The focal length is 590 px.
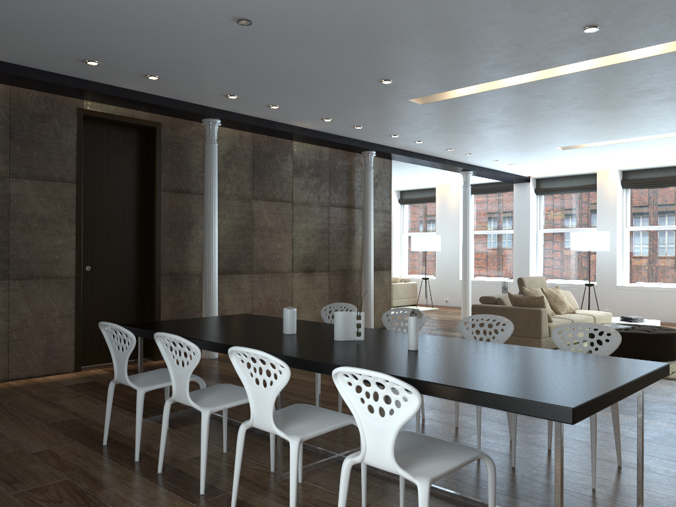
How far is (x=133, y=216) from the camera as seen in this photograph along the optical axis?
692 cm

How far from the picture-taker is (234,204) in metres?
7.69

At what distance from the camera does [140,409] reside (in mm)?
3567

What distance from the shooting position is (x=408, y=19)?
14.2 ft

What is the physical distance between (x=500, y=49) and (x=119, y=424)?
13.9ft

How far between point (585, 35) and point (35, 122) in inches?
204

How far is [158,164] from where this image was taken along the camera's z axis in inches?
271

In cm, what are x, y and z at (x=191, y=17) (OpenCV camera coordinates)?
(-107, -173, 430)

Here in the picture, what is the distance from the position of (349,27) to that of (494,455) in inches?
127

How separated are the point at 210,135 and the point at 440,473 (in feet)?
18.8

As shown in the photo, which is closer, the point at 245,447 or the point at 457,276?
the point at 245,447

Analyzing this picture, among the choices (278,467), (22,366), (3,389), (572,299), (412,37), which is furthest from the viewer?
(572,299)

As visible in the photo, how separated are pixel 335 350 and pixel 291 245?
5283mm

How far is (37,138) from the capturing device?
593cm

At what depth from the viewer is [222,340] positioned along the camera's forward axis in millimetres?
3563

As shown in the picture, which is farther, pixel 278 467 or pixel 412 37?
pixel 412 37

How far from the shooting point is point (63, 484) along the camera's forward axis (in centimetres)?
318

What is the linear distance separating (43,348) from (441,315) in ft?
27.0

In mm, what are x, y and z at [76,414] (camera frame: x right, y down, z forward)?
(-2042, 1259, 4568)

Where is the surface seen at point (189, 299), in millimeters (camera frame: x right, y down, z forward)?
(-1824, 565, 7204)

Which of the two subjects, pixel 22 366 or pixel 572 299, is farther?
pixel 572 299

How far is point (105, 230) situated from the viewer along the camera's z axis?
21.9ft

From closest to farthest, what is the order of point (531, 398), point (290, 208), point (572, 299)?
point (531, 398) → point (290, 208) → point (572, 299)
